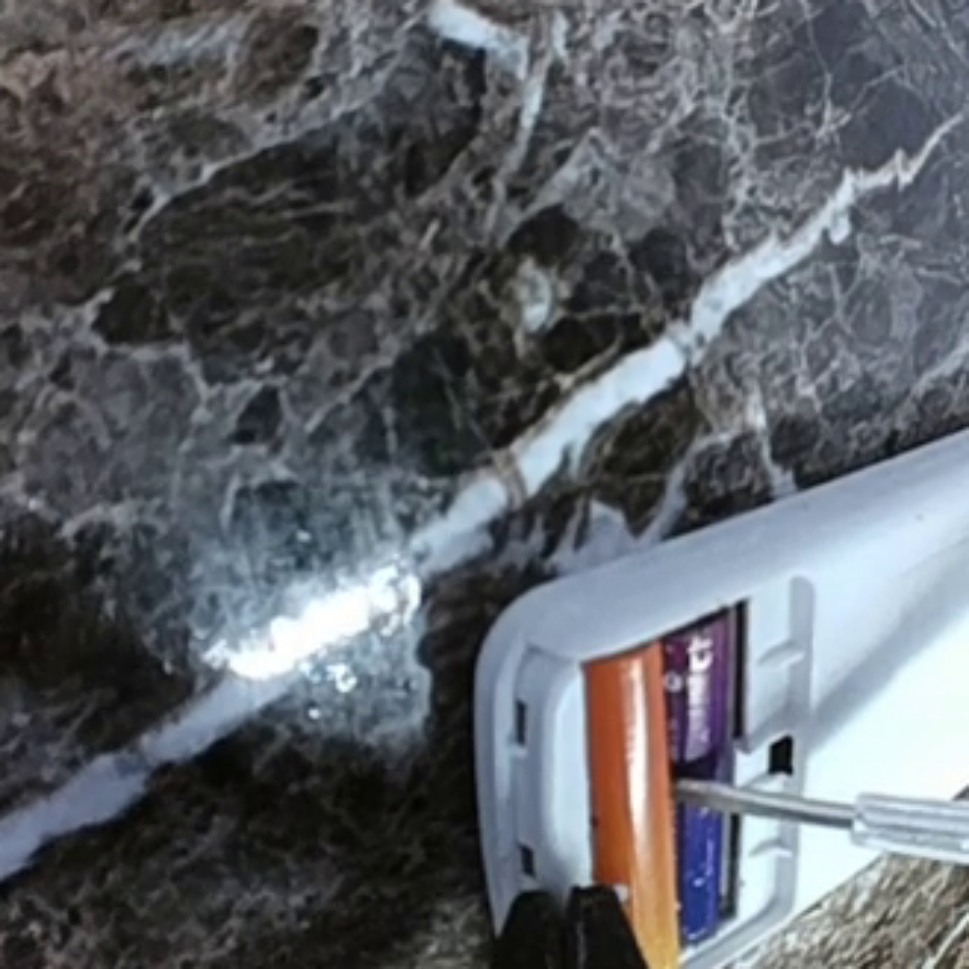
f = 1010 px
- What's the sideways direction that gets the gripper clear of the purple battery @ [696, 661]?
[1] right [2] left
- 2
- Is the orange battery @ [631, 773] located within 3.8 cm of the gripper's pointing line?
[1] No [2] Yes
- 2
